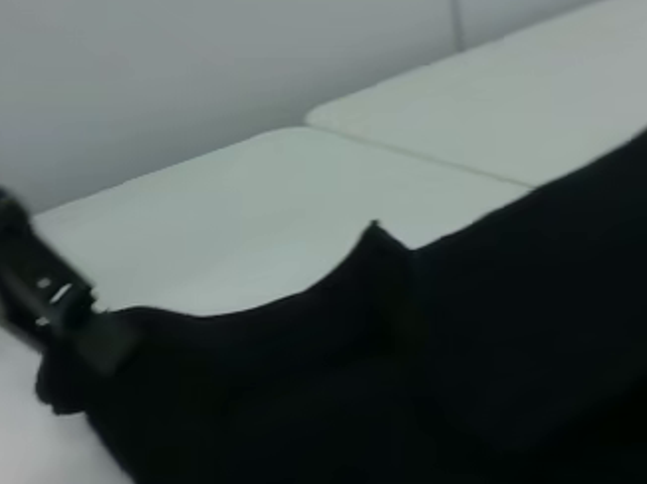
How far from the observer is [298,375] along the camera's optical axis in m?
0.52

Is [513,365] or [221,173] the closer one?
[513,365]

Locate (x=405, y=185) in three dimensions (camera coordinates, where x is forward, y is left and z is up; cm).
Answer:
(73.2, -5.0, 3.4)

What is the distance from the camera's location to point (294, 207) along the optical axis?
73.6 centimetres

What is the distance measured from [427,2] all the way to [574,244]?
45.5cm

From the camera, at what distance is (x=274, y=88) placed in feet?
3.12

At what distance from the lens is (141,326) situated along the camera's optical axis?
57.5 centimetres

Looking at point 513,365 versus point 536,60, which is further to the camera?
point 536,60

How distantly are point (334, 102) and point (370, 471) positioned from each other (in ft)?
1.75

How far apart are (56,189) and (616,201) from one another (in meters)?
0.43

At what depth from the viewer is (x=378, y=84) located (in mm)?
959

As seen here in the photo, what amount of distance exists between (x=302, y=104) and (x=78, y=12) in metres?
0.20

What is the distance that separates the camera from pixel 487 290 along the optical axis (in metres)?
0.56

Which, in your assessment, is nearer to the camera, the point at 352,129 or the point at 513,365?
the point at 513,365

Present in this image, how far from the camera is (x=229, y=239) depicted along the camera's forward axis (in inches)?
27.90

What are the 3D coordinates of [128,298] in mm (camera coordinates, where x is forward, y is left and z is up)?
(659, 107, -31)

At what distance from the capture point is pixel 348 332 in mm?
544

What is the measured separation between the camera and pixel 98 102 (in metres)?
0.88

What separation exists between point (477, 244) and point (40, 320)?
22.0 cm

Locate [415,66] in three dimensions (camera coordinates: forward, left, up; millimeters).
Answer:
(1007, -78, 148)

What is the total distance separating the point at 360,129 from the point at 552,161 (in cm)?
18.0
